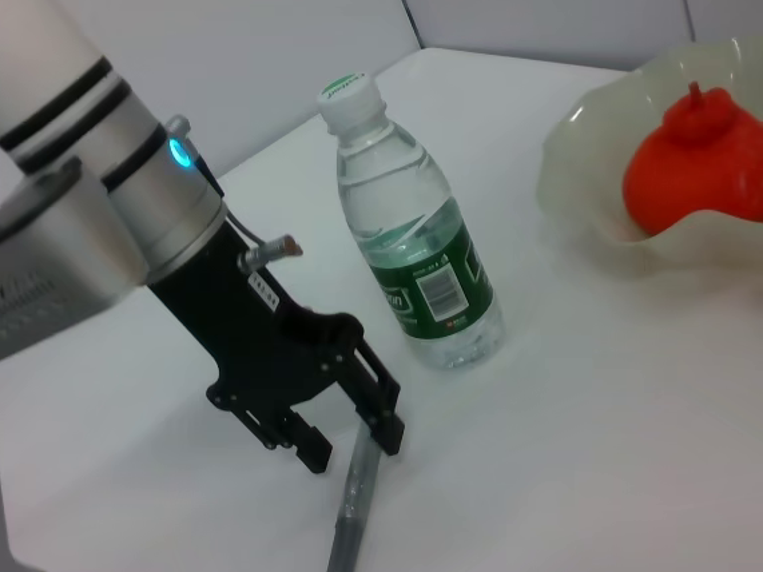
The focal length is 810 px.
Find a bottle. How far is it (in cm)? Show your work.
Pixel: (413, 230)
Edges: (335, 80), (476, 362)
Size in pixels = √((476 - 335)² + (362 - 80)²) = 315 px
Actual size ≈ 18.2 cm
Depth = focal length × actual size / size in pixels = 810 × 18.2 / 315 = 46.8 cm
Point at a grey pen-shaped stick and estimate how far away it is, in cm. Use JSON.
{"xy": [354, 508], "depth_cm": 41.4}
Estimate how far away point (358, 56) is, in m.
0.96
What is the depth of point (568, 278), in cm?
50.5
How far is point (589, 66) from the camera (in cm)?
74.7
